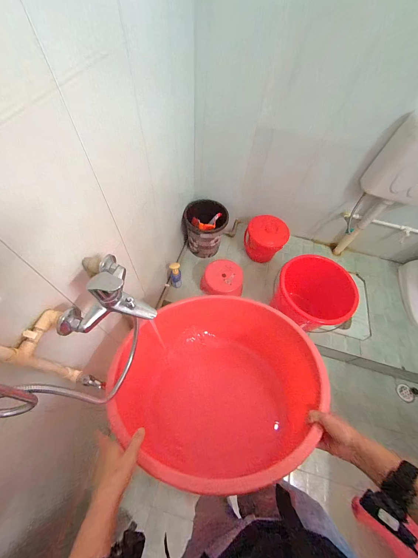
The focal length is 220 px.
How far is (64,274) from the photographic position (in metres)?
0.518

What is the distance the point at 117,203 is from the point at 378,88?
1.221 meters

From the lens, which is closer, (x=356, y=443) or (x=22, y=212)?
(x=22, y=212)

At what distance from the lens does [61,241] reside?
47.9cm

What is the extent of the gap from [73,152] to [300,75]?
1.162 meters

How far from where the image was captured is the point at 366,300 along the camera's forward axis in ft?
4.798

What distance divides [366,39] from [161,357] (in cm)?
150.1

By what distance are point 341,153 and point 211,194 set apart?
77.1 cm

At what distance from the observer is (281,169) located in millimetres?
1418

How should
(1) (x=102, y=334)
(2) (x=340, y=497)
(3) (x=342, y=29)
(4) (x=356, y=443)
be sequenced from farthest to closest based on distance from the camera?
(2) (x=340, y=497) > (3) (x=342, y=29) > (1) (x=102, y=334) > (4) (x=356, y=443)

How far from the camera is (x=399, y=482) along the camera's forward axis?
36.4cm

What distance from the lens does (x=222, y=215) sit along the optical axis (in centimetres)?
139.1

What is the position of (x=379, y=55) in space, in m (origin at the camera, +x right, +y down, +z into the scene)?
(0.695, -0.913, 0.913)

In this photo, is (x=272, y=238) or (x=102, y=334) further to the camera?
(x=272, y=238)

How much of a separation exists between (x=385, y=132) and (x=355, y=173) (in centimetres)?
21.2

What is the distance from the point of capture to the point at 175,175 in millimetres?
1036

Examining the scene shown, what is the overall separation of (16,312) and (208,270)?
97.3 cm

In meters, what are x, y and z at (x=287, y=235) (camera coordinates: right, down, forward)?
(0.504, -0.276, 1.434)

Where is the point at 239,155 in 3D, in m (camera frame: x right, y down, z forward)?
(0.187, -0.756, 1.372)

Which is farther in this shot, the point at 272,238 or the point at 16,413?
the point at 272,238

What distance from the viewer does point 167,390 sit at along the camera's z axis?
81.5cm

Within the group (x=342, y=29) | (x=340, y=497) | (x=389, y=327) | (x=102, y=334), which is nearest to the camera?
(x=102, y=334)

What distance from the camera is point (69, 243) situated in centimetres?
50.5
